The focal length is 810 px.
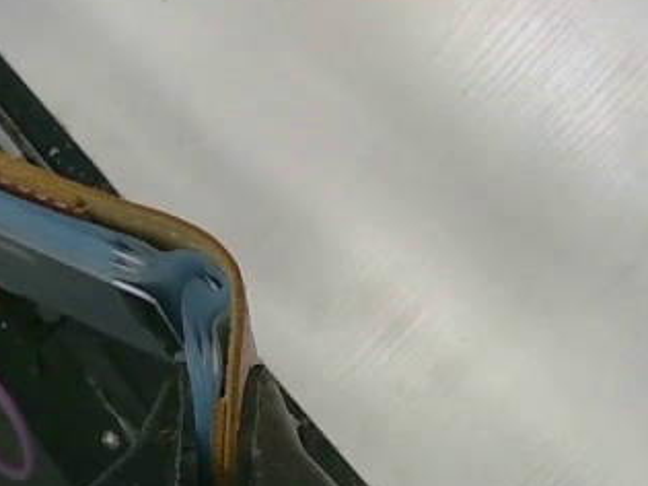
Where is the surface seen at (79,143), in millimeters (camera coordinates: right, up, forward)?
(-163, 66, 531)

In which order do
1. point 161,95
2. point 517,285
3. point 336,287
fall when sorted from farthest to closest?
point 161,95, point 336,287, point 517,285

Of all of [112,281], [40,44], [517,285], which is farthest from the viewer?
[40,44]

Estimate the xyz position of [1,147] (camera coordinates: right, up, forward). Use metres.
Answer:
(-0.231, 0.069, 0.565)

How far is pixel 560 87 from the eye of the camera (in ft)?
1.293

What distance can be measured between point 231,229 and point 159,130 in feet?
0.276

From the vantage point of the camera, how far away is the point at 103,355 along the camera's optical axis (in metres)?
0.505

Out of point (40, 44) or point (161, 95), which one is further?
point (40, 44)

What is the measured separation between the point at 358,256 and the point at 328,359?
58 millimetres

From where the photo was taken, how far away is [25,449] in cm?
52.9

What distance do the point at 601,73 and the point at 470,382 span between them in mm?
157

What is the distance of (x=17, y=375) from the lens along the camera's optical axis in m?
0.536

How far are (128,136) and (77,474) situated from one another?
0.220 m

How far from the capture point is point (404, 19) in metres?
0.433

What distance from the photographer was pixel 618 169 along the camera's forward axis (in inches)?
14.93

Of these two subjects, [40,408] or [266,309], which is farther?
[40,408]

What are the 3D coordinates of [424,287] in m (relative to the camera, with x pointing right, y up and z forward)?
(0.051, -0.023, 0.415)

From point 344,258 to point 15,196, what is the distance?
1.048 ft

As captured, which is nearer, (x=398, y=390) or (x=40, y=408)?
(x=398, y=390)

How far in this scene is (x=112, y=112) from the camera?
51.9cm

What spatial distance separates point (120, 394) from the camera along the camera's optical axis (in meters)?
0.498

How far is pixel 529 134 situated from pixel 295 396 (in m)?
0.183

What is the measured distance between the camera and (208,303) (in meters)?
0.114
